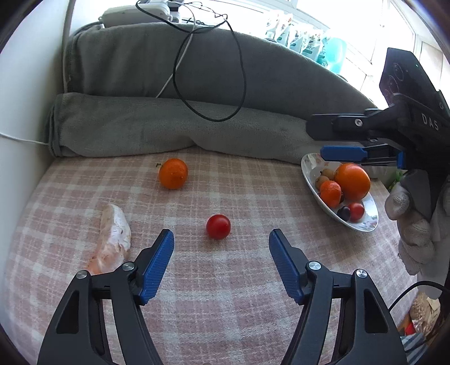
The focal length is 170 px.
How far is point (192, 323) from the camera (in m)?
0.105
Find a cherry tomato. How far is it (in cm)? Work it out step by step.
Position in the image: (218, 227)
Endpoints: (206, 227), (230, 227)
Span in pixels = 230 - 206 = 24 px
Actual span ≈ 2.4 cm
Depth = focal length × actual span / span in pixels = 170 × 2.4 / 24 = 17.0 cm
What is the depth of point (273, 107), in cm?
27.9
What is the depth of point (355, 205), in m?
0.214
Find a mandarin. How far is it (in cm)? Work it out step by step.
Position in the image: (173, 173)
Endpoints: (171, 189), (174, 158)
Span in pixels = √((174 - 171)² + (189 - 158)²) = 31 px
Actual span ≈ 3.7 cm
Depth = focal length × actual span / span in pixels = 170 × 3.7 / 31 = 20.3 cm
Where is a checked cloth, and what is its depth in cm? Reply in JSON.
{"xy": [225, 294], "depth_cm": 13.0}
